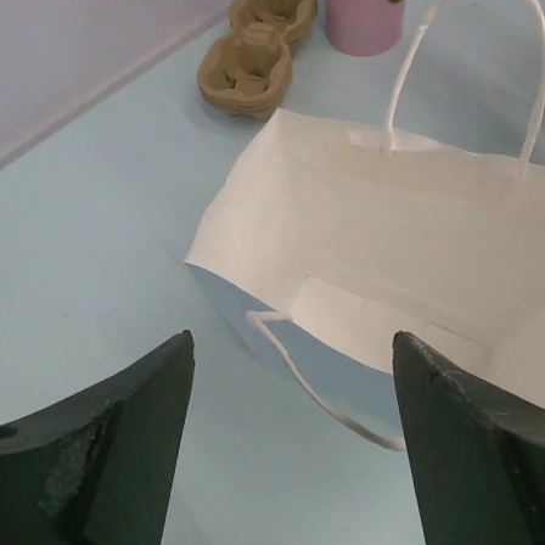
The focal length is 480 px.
how far do the fingers have to go forward to get to the bag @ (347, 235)
I need it in m. Just the number. 0.205
How much do the fingers need to go left or right to get in line with the bag, in m? Just the number. Count right as positive. 0.046
